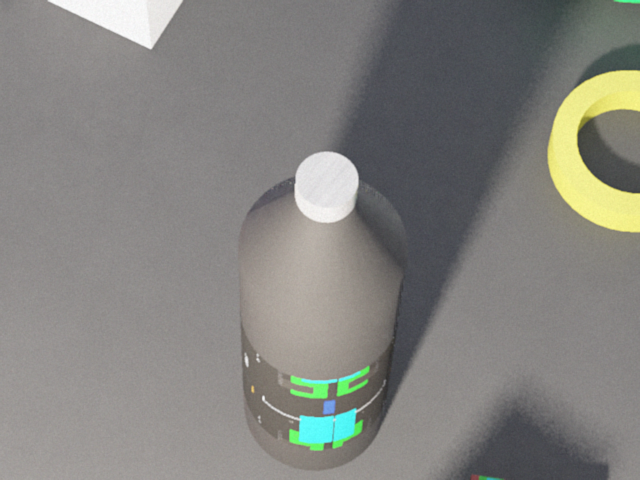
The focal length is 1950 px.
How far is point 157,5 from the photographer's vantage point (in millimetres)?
1292

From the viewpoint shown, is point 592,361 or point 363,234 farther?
point 592,361

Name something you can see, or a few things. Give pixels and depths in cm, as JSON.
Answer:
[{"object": "bottle", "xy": [319, 313], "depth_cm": 98.2}]

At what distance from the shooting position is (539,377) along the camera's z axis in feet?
4.026

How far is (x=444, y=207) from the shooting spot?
1.276m

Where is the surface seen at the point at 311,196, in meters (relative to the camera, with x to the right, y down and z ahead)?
(-0.004, -0.021, 0.931)

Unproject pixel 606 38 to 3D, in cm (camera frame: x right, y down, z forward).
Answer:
(19.6, -13.8, 133.3)

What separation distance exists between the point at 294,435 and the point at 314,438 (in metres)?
0.012

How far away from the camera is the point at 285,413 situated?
1.116 metres

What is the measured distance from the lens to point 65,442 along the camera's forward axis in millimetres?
1202

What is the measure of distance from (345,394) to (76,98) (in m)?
0.336

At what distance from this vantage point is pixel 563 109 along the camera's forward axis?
4.203 ft

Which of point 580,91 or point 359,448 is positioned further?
point 580,91

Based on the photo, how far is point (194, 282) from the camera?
1.249 m

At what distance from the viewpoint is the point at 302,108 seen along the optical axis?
1.305 m

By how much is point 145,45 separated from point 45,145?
0.325ft

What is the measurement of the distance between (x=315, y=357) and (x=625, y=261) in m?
0.314

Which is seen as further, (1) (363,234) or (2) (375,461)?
(2) (375,461)
